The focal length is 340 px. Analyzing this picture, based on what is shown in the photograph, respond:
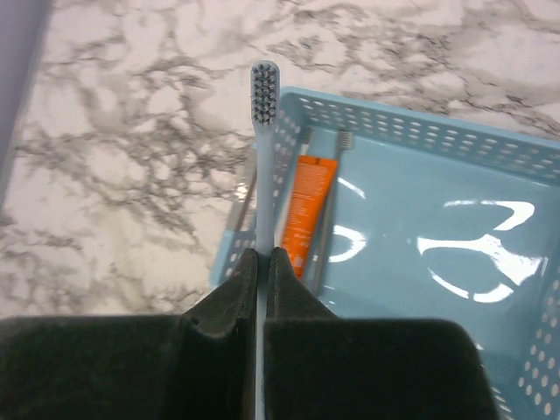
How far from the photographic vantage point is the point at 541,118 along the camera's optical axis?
32.3cm

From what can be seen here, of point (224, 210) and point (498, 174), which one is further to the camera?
point (224, 210)

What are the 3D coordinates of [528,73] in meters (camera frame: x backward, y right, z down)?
(-0.329, 0.240, -0.136)

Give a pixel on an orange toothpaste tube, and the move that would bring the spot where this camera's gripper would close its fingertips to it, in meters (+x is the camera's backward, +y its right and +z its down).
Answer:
[311, 210], offset (-0.211, 0.035, -0.022)

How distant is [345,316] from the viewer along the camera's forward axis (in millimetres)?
363

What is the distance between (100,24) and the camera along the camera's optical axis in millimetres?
517

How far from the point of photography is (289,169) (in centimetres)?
38.6

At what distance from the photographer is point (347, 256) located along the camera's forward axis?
0.36 meters

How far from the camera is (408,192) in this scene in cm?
35.3

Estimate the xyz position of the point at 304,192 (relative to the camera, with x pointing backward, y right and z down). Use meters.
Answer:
(-0.367, 0.024, -0.022)

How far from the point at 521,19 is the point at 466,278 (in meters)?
0.26

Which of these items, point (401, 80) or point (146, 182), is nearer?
point (401, 80)

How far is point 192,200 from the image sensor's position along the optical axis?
437 millimetres

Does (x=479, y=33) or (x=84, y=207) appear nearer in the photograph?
(x=479, y=33)

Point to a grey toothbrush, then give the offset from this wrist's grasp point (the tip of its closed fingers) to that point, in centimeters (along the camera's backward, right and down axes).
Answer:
(329,202), offset (-21.8, 5.6, -3.0)

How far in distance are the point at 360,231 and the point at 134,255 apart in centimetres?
29.9

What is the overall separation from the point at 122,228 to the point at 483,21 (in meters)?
0.49

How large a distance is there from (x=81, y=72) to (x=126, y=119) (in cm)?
12.6

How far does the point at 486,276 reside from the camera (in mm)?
324
